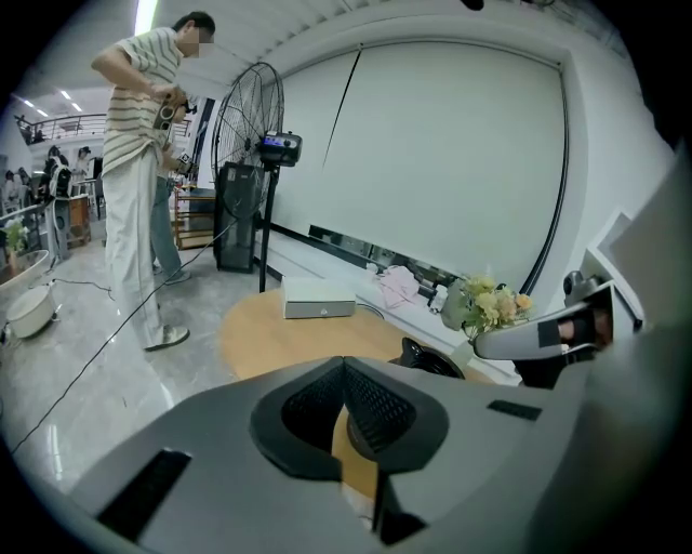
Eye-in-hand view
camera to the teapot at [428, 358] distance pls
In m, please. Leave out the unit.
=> 0.198
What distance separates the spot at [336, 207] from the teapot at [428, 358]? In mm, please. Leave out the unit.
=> 1297
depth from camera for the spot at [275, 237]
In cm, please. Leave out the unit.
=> 165.9
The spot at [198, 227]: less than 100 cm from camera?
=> Nope
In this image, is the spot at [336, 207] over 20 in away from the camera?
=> Yep
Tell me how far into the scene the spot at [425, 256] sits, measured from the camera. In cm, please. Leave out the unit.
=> 103.9
